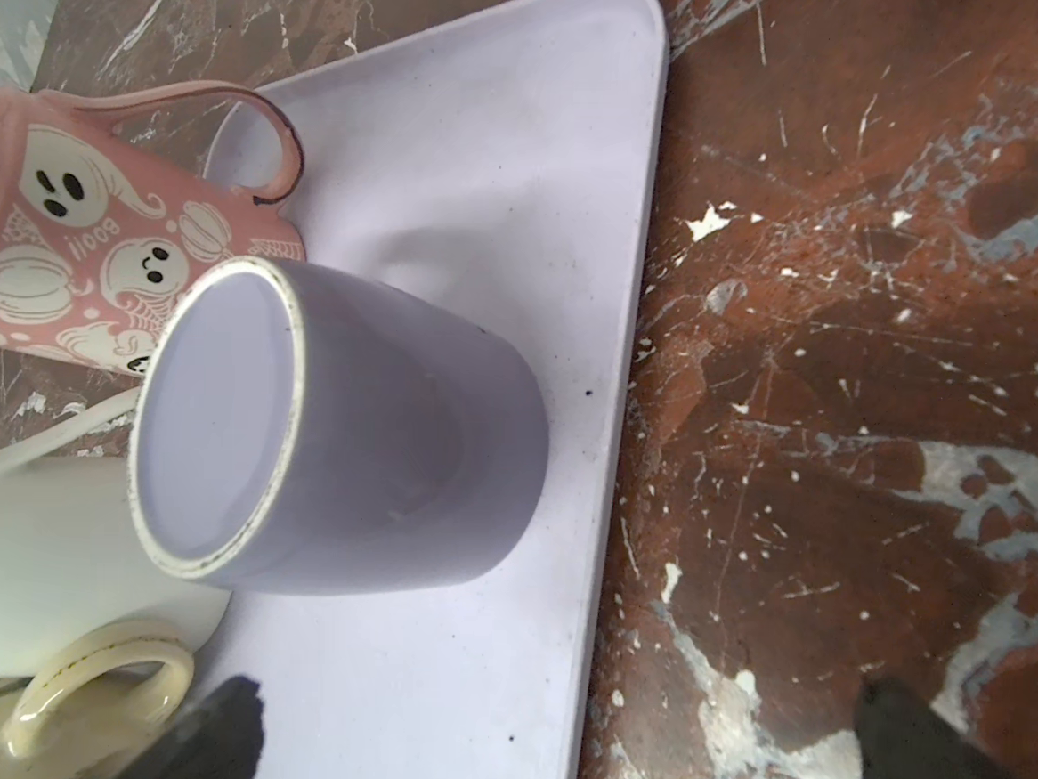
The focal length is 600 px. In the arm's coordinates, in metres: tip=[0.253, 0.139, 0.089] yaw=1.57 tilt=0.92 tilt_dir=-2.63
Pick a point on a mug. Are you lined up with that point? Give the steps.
Mug: at (330, 415)
Spot straight below the gripper: (707, 645)
Error right in the image ≈ -0.052 m
Error up in the image ≈ 0.049 m
Image right, in the arm's axes = (cos(yaw), sin(yaw)) = (cos(1.57), sin(1.57)) = (0.001, 1.000)
Image up, in the arm's axes = (-sin(yaw), cos(yaw)) = (-1.000, 0.001)
Move = error right × image right + error up × image up = -0.052 × (0.001, 1.000) + 0.049 × (-1.000, 0.001) = (-0.049, -0.052) m
New position = tip + move = (0.253, 0.139) + (-0.049, -0.052) = (0.204, 0.087) m
Length of the move = √((-0.049)² + (-0.052)²) = 0.071 m
Lined up (within 0.02 m)? 0.071 ≥ 0.02, so no
